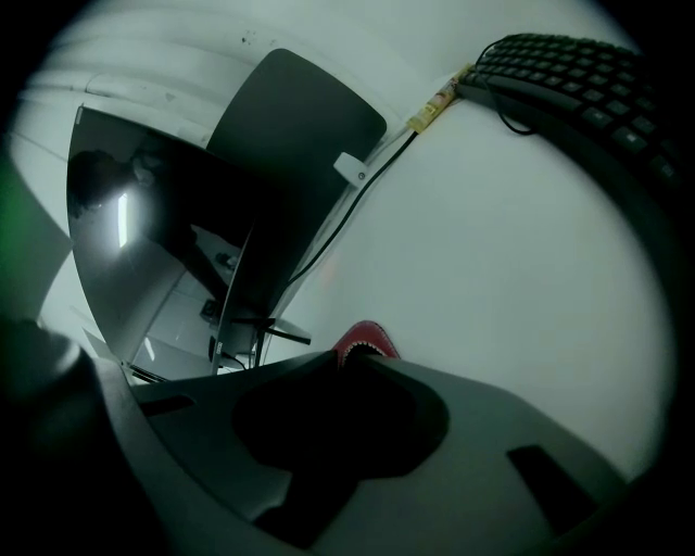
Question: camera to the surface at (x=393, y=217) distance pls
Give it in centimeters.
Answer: Around 16.6 centimeters

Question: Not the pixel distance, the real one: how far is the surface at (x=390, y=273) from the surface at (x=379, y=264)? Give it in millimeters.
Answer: Around 19 millimeters

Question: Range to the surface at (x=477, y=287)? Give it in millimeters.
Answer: Around 81 millimeters

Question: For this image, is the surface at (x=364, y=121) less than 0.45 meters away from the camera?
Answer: Yes

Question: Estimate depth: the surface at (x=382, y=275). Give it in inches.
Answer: Around 5.9 inches

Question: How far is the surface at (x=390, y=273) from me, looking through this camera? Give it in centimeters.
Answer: Around 14.3 centimeters

